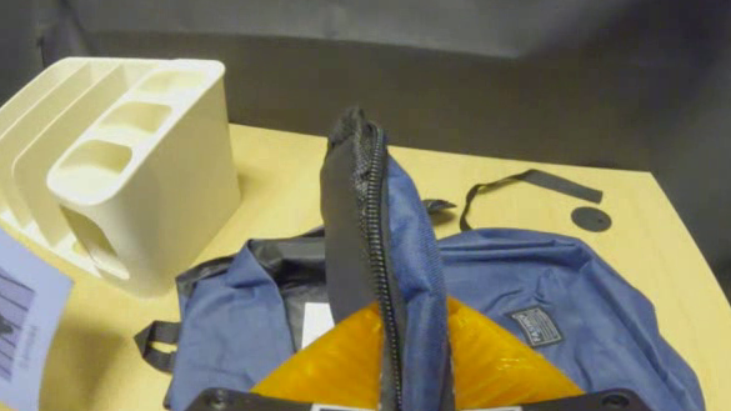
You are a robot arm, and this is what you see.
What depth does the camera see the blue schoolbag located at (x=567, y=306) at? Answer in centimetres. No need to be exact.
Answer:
30 centimetres
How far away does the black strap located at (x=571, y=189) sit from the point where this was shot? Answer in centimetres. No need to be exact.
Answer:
52 centimetres
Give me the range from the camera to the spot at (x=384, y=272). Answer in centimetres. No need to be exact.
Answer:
14 centimetres
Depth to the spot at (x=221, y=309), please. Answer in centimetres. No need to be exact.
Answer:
33 centimetres
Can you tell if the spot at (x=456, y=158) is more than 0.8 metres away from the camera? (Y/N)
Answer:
N
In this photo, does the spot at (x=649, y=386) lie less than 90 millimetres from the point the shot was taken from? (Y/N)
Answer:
N
